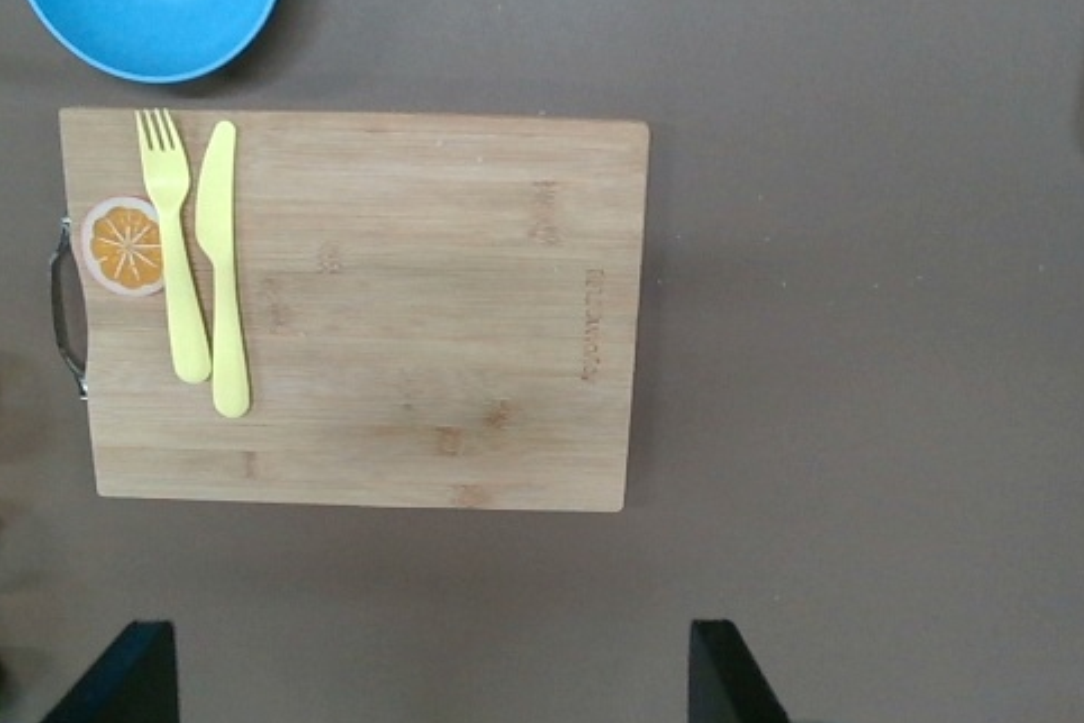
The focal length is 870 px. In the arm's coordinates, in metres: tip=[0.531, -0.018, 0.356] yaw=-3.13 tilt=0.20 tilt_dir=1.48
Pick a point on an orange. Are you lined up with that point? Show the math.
Orange: pixel (120, 227)
Where the gripper would land: (483, 246)
Error right in the image: about -0.206 m
Error up in the image: about 0.014 m
Image right, in the arm's axes = (cos(yaw), sin(yaw)) = (cos(-3.13), sin(-3.13)) = (-1.000, -0.012)
Image up, in the arm's axes = (-sin(yaw), cos(yaw)) = (0.012, -1.000)
Move = error right * image right + error up * image up = -0.206 * (-1.000, -0.012) + 0.014 * (0.012, -1.000) = (0.206, -0.012) m
Target = tip + move = (0.531, -0.018) + (0.206, -0.012) = (0.737, -0.030) m
Length of the move = sqrt(0.206^2 + (-0.012)^2) = 0.206 m
Lined up (within 0.02 m)? 0.206 >= 0.02, so no
